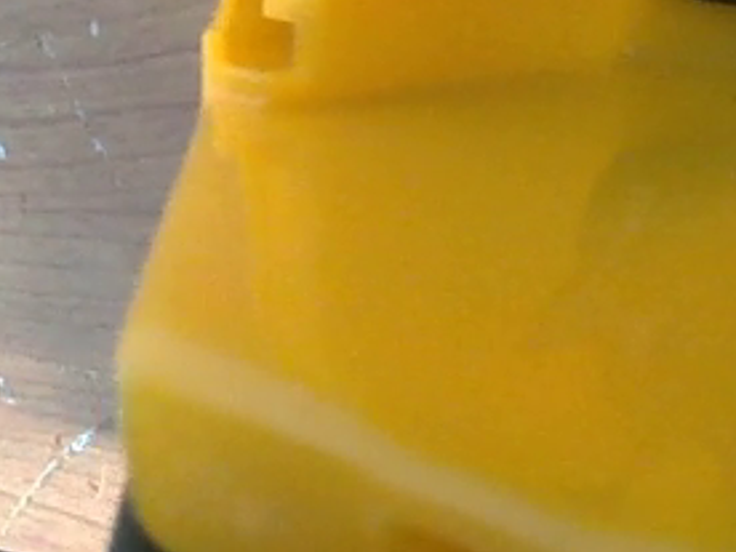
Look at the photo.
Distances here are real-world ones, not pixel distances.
Going straight from the spot at pixel (308, 249) to the spot at pixel (606, 86) covers 51 mm.
The z-distance from the camera to the spot at pixel (100, 92) is 158 mm.
The range from the camera to the spot at pixel (6, 430) is 198 mm.
The Euclidean distance from the spot at pixel (6, 430) to the spot at pixel (305, 164) measures 155 mm.
Along the optical axis, the spot at pixel (550, 33) is offset behind the spot at pixel (308, 249) by 44 mm.
Along the camera's viewing axis, the spot at pixel (606, 86) is 92 mm out.
